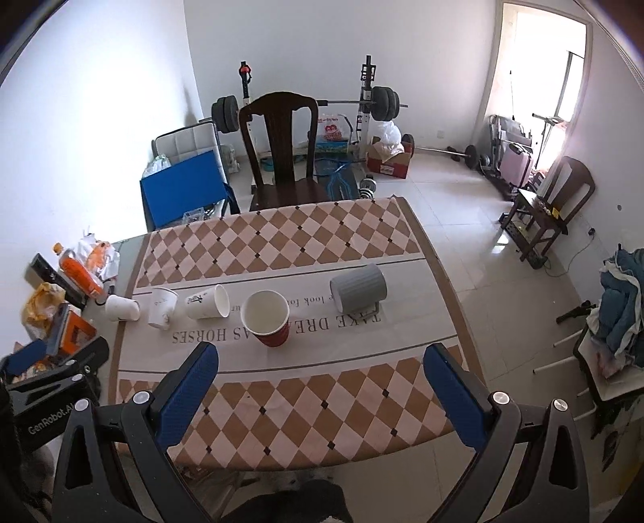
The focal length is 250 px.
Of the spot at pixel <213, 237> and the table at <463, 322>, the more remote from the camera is the spot at pixel <213, 237>.
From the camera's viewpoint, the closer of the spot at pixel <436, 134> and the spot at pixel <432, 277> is the spot at pixel <432, 277>.
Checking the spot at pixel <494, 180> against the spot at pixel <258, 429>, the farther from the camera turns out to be the spot at pixel <494, 180>.
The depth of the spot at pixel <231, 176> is 89in.
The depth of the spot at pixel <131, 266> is 25in.
